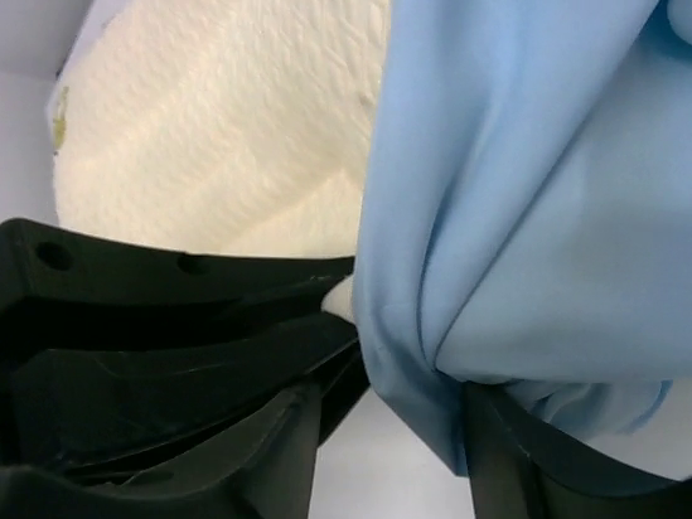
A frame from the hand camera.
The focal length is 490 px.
To center the gripper on the pillowcase near (555, 189), go left or right?
(a) right (b) left
a
What depth does the camera see the pillowcase near (555, 189) at?
(a) 7.7 inches (b) 4.9 inches
b
